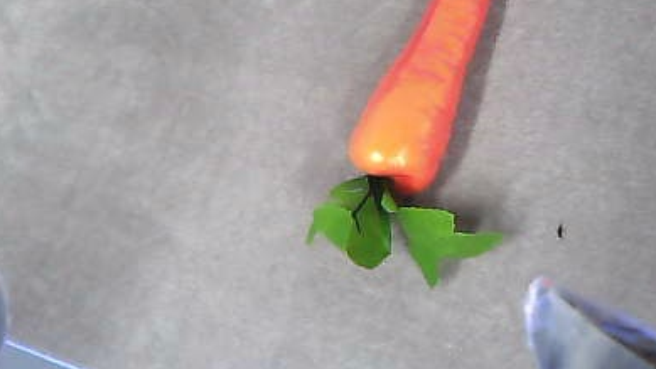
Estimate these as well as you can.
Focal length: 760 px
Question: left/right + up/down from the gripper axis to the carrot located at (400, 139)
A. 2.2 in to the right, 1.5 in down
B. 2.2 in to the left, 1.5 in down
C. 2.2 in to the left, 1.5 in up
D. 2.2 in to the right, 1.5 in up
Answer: A.

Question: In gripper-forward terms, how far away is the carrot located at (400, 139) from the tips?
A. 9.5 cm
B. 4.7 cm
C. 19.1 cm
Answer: C.

